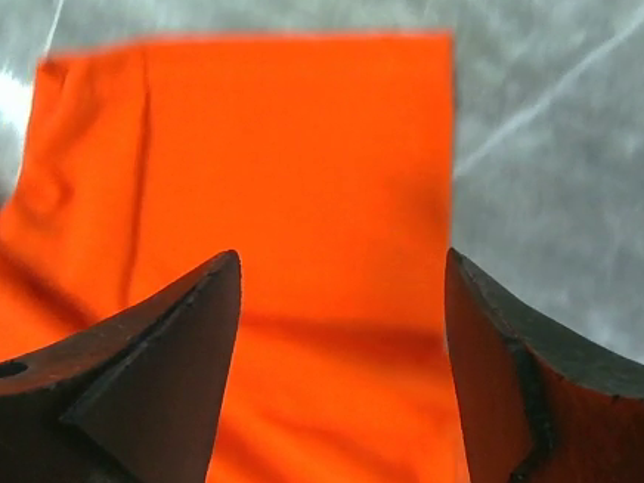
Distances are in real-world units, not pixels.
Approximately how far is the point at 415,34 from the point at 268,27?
0.172 ft

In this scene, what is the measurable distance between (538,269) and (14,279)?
208 millimetres

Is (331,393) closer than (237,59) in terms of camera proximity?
No

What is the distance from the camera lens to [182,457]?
0.11 metres

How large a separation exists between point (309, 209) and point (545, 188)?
91mm

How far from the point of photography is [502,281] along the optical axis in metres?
0.23

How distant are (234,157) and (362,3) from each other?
0.07 meters

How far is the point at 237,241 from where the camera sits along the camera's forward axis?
23.0cm

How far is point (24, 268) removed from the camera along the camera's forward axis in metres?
0.23

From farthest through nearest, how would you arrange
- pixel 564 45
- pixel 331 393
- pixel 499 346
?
1. pixel 331 393
2. pixel 564 45
3. pixel 499 346

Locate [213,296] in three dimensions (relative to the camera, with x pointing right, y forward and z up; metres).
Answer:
(-0.023, 0.127, -0.011)

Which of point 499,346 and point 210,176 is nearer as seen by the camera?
point 499,346

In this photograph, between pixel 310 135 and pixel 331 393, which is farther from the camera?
pixel 331 393

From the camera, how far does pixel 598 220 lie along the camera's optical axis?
22.1 cm

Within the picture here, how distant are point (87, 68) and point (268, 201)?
80 mm

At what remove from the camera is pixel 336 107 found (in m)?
0.21

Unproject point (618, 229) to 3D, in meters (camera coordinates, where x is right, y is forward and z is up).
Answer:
(0.117, 0.222, 0.005)

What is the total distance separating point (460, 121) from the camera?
210mm

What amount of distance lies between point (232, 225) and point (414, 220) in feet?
0.23

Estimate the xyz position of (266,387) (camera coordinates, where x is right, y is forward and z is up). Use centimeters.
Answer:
(-2.3, 25.2, -6.1)

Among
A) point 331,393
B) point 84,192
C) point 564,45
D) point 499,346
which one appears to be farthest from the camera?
point 331,393

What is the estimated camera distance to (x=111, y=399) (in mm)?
79

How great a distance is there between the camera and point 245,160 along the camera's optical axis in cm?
21.8
